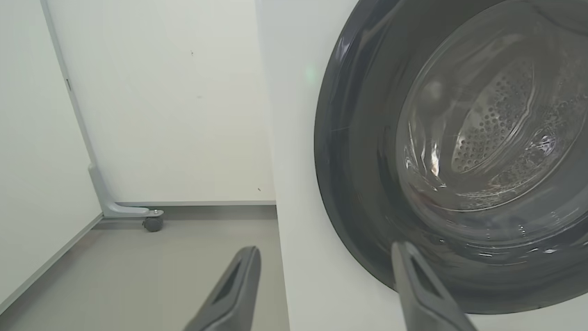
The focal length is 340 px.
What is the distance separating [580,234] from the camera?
408 millimetres

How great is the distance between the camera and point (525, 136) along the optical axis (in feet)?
1.448

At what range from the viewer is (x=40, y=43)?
90.2 cm

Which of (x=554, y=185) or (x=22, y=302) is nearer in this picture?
(x=554, y=185)

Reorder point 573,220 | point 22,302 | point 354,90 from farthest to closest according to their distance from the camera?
point 22,302 > point 573,220 > point 354,90

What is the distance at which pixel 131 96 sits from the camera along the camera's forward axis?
3.239 ft

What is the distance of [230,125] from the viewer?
3.252 ft

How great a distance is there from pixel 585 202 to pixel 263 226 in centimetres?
85.9

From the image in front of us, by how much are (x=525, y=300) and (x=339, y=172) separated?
12.62 inches

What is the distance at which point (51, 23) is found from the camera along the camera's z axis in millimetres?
934

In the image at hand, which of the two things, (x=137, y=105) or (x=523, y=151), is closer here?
(x=523, y=151)

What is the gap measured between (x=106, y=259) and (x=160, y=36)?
626 millimetres

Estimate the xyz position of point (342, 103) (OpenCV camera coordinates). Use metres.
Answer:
(0.050, -0.063, 0.363)

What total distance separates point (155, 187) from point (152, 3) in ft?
1.639

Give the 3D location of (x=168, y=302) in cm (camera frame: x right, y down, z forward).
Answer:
(-30.2, 32.9, 80.8)

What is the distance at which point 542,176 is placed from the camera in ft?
1.482

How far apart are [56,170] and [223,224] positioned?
47.3cm

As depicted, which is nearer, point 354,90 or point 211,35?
point 354,90

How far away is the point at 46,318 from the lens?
773mm

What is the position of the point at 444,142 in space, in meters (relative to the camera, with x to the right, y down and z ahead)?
(0.201, -0.031, 0.452)

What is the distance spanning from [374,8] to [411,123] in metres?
0.151

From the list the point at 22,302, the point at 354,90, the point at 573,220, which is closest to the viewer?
the point at 354,90

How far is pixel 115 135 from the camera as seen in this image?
103.4 centimetres
